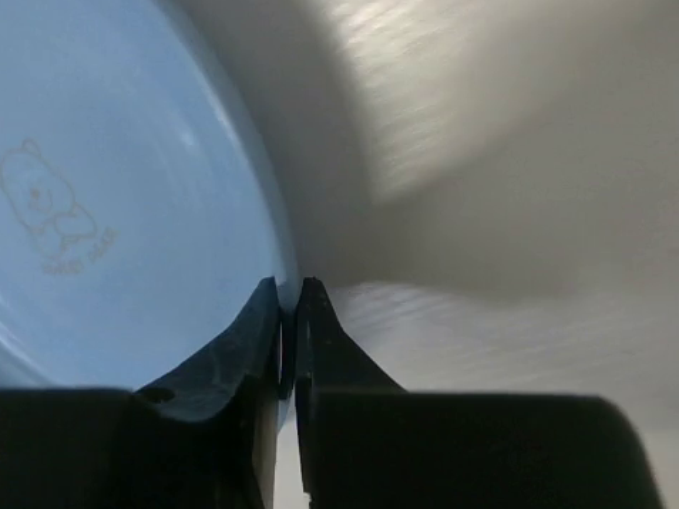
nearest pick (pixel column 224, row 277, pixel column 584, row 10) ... pixel column 584, row 10
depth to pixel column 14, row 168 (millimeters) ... 170
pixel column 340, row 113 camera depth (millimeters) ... 129
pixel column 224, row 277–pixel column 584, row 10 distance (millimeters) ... 111
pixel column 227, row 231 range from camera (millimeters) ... 152
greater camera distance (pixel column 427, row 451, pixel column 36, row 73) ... pixel column 36, row 73
